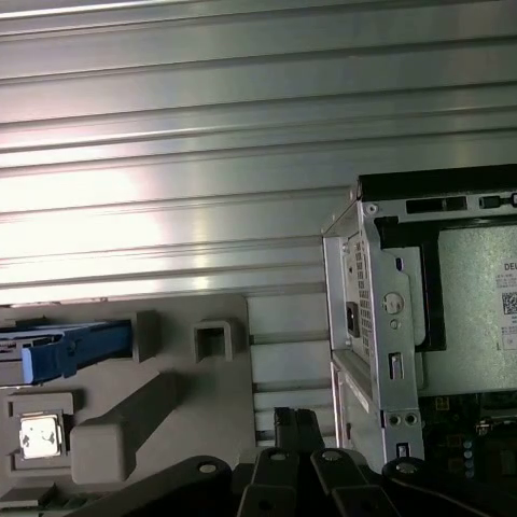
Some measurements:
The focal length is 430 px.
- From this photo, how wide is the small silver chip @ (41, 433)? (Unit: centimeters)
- roughly 3.4 cm
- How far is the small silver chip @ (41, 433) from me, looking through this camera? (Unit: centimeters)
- roughly 33.8 cm
